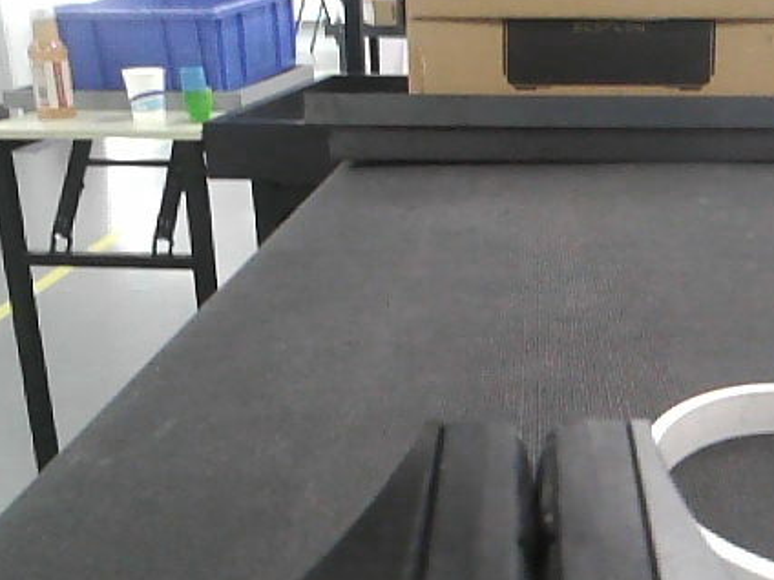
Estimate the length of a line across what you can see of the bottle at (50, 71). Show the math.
True span ~ 16.5 cm
Edge pixels: (43, 12), (56, 113)
Span in the image = sqrt((56 - 43)**2 + (113 - 12)**2) = 102 px
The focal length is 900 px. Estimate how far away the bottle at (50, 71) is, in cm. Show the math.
Distance = focal length * true span / span in the image = 900 * 16.5 / 102 = 145.6 cm
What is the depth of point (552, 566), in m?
0.084
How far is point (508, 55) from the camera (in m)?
1.029
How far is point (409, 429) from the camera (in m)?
0.469
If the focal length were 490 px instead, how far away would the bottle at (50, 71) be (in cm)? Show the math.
Distance = focal length * true span / span in the image = 490 * 16.5 / 102 = 79.3 cm
